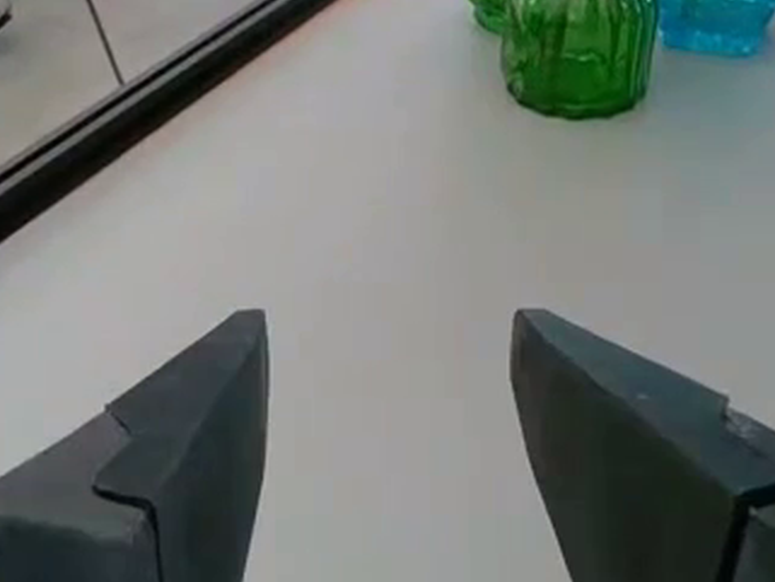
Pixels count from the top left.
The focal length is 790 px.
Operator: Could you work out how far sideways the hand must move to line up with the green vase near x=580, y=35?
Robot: 10.2 centimeters to the right.
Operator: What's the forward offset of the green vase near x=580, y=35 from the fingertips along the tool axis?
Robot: Estimated 25.0 centimeters.
